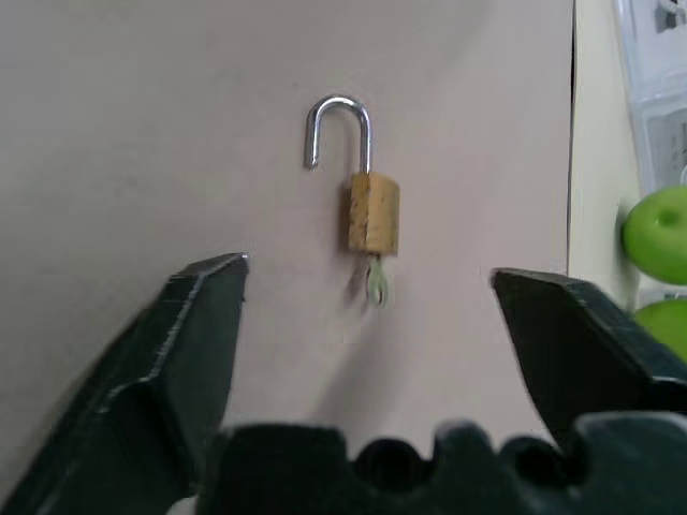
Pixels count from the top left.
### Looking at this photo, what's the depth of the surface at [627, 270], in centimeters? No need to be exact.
Around 31 centimeters.

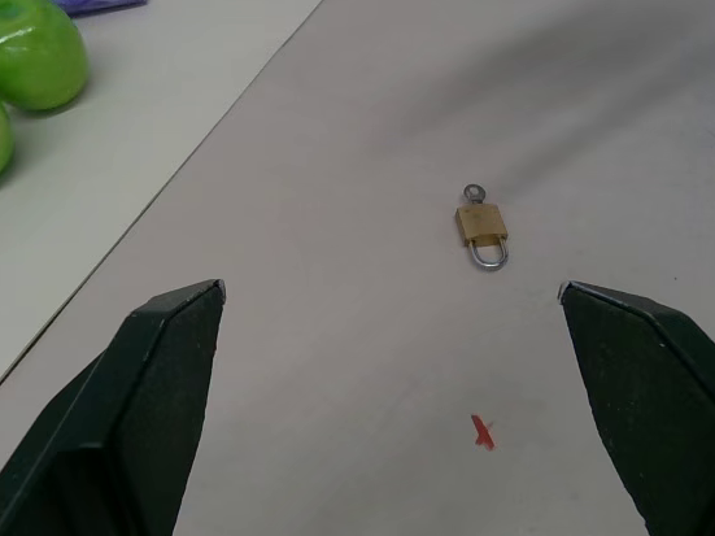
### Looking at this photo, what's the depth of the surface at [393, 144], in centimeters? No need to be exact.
Around 31 centimeters.

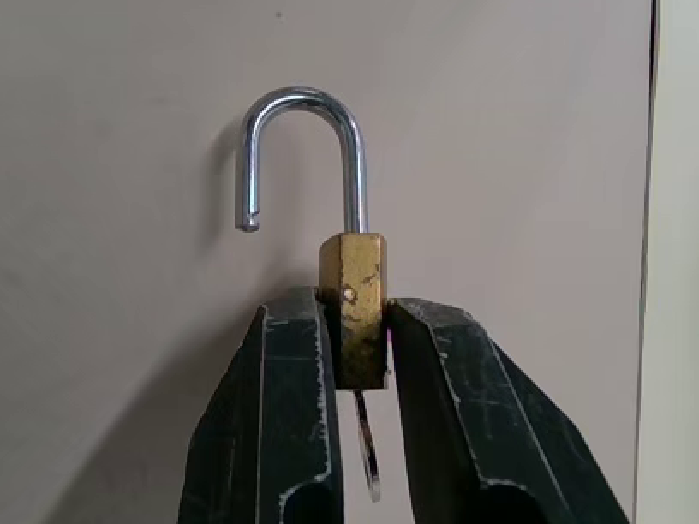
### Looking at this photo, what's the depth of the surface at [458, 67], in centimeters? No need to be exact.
Around 15 centimeters.

